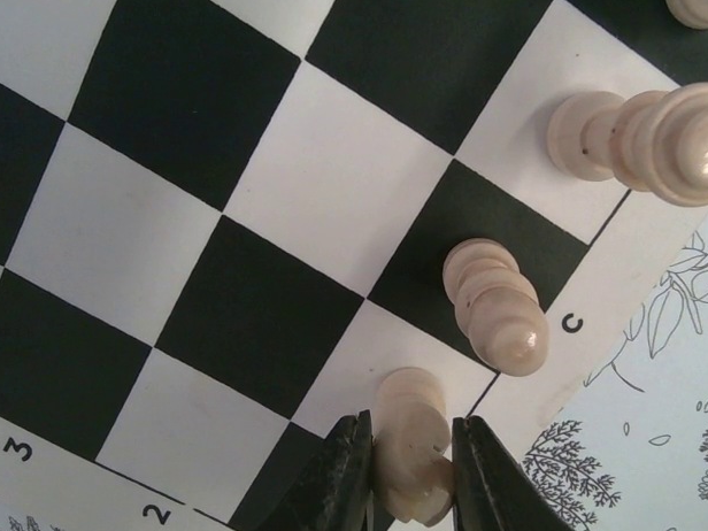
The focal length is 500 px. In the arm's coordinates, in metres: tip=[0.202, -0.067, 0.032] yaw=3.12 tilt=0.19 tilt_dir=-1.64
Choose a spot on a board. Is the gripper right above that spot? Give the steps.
Board: at (215, 160)
Going straight down, the gripper lands at: (411, 442)
Error right in the picture ≈ -0.041 m
Error up in the picture ≈ 0.053 m
Picture right, in the arm's axes = (cos(yaw), sin(yaw)) = (cos(3.12), sin(3.12)) = (-1.000, 0.022)
Picture up, in the arm's axes = (-sin(yaw), cos(yaw)) = (-0.022, -1.000)
Move = error right × picture right + error up × picture up = -0.041 × (-1.000, 0.022) + 0.053 × (-0.022, -1.000) = (0.040, -0.054) m
Target = tip + move = (0.202, -0.067) + (0.040, -0.054) = (0.242, -0.121) m
Length of the move = √(0.040² + (-0.054)²) = 0.067 m
Lined up (within 0.02 m)? 0.067 ≥ 0.02, so no
